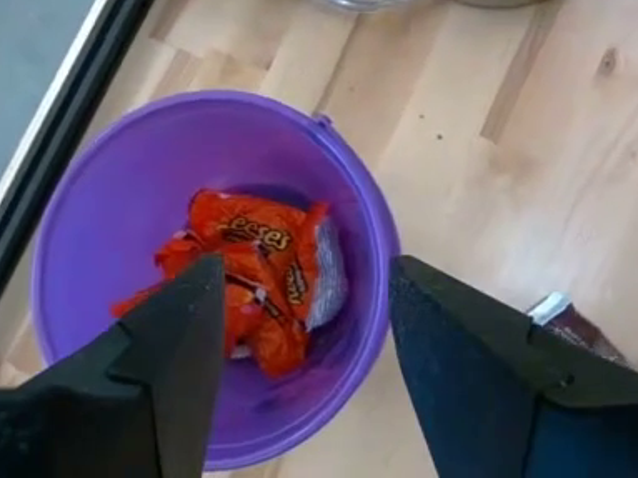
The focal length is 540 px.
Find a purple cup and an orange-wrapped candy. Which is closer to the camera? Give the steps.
Purple cup: pixel (80, 229), depth ≈ 24.4 cm
Orange-wrapped candy: pixel (255, 268), depth ≈ 29.1 cm
Depths: 24.4 < 29.1
Answer: purple cup
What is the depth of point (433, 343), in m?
0.083
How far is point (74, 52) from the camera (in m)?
0.365
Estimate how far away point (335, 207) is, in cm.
26.0
